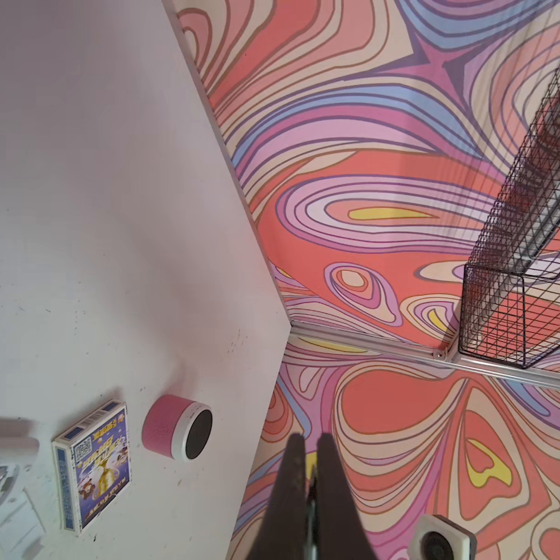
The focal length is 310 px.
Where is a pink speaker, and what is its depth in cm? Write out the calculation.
Location: (178, 418)
Opposite edges: (147, 416), (208, 438)
Apparent size = sqrt((208 - 147)^2 + (438 - 416)^2) = 65 px
True size ≈ 7.7 cm
Distance = focal length * true size / apparent size = 310 * 7.7 / 65 = 36.7 cm
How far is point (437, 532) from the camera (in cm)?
22.2
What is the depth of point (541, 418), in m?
0.759
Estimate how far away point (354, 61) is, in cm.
35.8
